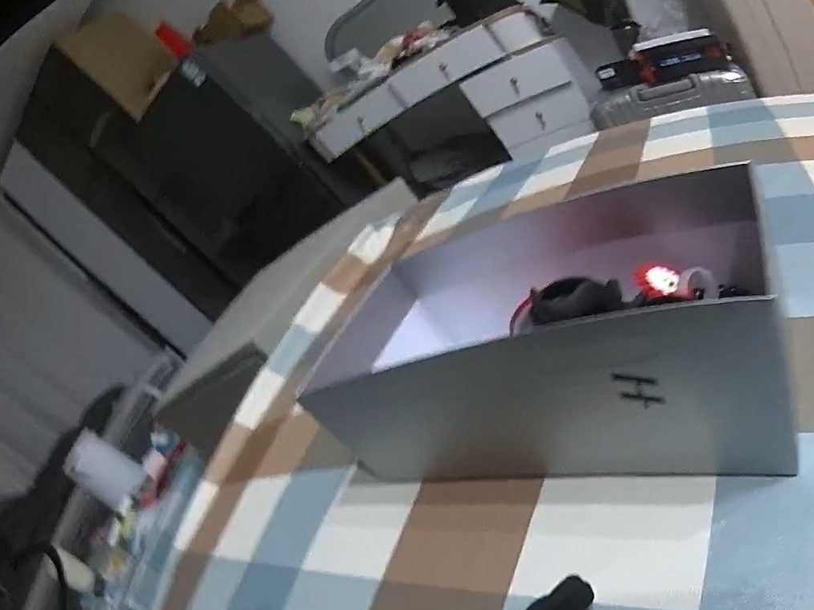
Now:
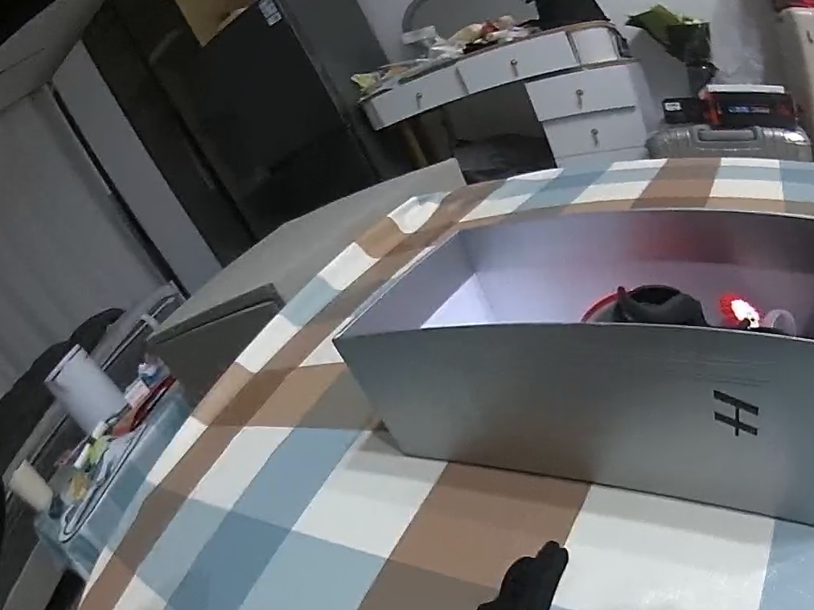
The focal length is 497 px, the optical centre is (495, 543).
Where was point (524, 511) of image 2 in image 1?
[488, 515]
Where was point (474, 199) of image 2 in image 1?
[425, 216]
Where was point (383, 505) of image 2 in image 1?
[373, 532]
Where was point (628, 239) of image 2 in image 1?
[549, 234]
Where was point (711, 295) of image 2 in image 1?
[627, 271]
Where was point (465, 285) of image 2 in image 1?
[410, 313]
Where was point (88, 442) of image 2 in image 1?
[117, 519]
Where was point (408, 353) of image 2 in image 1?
[362, 396]
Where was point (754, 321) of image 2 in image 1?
[672, 286]
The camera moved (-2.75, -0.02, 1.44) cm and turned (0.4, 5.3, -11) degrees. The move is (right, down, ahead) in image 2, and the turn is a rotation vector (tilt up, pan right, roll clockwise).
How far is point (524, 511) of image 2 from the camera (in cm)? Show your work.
Match in image 1: (488, 515)
Lens distortion: small
With the camera's turn undone = (488, 515) rotated by (-0.4, -5.3, 11) degrees = (447, 513)
Shift in x = 447 - 524 = -77 px
Pixels from centre = 447 - 495 = -48 px
Depth = (focal length · move right - pixels from centre · move ahead) / shift = (497 · (-2.75) - (-48) · 1.44) / (-77) = (-1366.75 - (-69.12)) / (-77) = -1297.63 / (-77) = 16.9 cm
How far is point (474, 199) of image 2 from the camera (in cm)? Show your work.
Match in image 1: (425, 216)
Lens distortion: too large to triangulate
Estimated depth ≈ 47.0 cm
